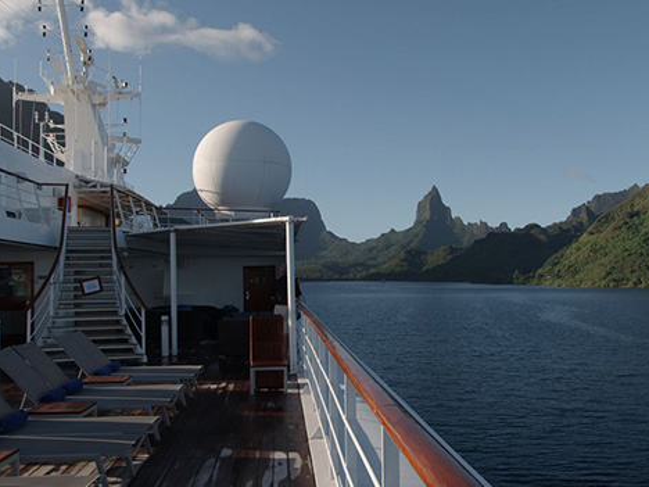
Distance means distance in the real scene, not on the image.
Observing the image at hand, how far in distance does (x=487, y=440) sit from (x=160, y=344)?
27.8 ft

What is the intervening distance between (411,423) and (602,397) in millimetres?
19438

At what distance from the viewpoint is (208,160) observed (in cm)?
1348

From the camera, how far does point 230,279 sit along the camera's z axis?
42.7 ft

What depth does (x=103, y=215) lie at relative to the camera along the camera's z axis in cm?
1657

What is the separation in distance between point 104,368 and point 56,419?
5.63 ft

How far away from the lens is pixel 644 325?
38503mm

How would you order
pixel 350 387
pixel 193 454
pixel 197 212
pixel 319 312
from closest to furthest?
pixel 350 387
pixel 193 454
pixel 197 212
pixel 319 312

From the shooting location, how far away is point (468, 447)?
45.2 ft

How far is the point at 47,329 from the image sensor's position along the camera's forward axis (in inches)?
349

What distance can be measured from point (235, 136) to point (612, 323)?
115 feet

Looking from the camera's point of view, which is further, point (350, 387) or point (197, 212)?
point (197, 212)

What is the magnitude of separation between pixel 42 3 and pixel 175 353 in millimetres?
11343

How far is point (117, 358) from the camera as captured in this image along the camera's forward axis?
28.2ft

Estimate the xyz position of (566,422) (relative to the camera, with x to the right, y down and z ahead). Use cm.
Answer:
(666, 493, 1539)

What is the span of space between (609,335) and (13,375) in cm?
3465

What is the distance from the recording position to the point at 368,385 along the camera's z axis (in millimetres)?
1956

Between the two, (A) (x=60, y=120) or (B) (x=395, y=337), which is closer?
(B) (x=395, y=337)

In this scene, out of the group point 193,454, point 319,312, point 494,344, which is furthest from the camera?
point 319,312

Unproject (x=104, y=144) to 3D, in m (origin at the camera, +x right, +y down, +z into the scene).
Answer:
(-6.34, -2.85, 17.22)

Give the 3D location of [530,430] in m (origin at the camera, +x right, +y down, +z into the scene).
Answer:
(5.41, 4.92, 14.76)

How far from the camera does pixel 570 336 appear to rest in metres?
32.2

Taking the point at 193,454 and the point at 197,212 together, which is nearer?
the point at 193,454
